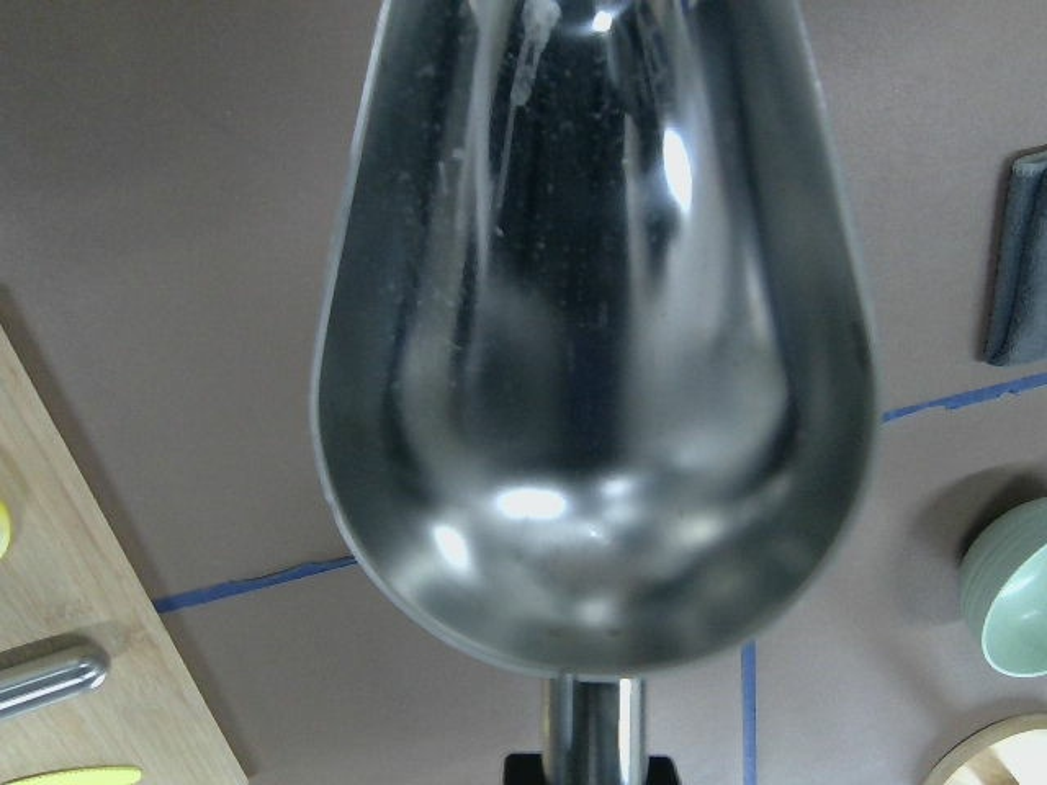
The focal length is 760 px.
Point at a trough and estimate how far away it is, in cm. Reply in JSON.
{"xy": [599, 326], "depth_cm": 13.4}
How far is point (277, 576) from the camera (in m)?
0.41
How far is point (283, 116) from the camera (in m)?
0.31
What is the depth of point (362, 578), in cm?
42.5
